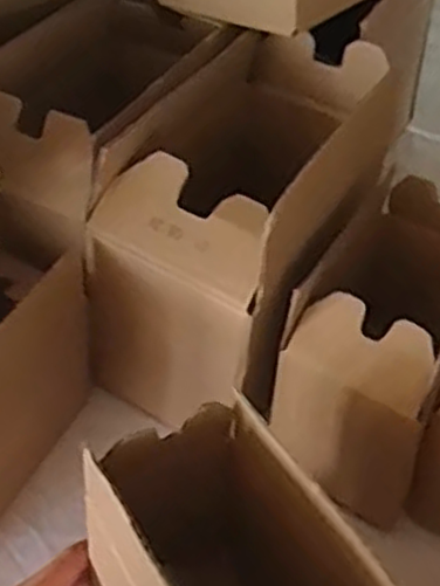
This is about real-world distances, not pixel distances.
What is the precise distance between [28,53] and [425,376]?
0.373 metres

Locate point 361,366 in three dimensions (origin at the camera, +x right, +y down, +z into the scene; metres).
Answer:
(0.086, 0.044, 0.528)

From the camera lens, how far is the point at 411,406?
505 millimetres

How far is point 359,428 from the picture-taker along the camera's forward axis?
539 mm

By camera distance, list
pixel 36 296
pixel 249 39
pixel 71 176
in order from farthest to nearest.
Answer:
pixel 249 39 → pixel 71 176 → pixel 36 296

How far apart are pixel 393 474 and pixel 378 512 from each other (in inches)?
1.56

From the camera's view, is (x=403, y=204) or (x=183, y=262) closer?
(x=183, y=262)

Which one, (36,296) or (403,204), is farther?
(403,204)

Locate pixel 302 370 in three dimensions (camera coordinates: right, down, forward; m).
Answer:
(0.052, 0.048, 0.545)

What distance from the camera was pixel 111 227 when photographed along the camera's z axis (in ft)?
1.801

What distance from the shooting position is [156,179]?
0.537 metres

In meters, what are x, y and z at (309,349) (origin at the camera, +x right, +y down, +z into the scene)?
(0.056, 0.034, 0.539)

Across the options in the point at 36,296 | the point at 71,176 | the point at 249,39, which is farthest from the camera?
the point at 249,39

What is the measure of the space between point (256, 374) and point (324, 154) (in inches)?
5.84

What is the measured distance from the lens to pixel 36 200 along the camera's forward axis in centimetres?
58.2

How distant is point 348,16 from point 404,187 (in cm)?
14.5

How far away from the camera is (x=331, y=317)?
0.528 m

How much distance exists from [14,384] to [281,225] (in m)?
0.191

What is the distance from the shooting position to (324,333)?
1.747ft

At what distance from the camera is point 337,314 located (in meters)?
0.527

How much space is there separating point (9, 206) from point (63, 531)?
0.224 meters

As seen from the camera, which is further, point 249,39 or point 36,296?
point 249,39

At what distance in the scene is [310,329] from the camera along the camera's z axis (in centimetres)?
53.6
